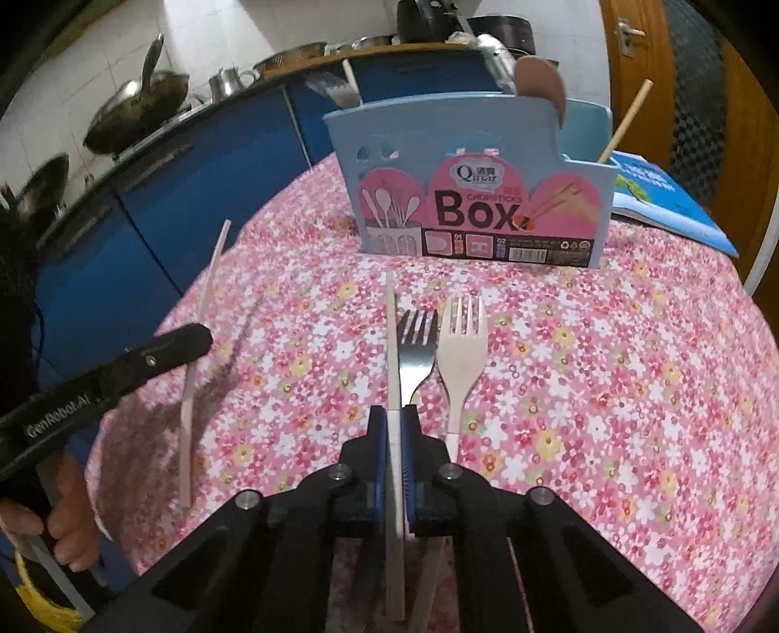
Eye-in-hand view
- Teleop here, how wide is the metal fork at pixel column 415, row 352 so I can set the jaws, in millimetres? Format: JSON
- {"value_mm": 18}
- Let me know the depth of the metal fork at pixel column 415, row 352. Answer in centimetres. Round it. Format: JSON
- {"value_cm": 15}
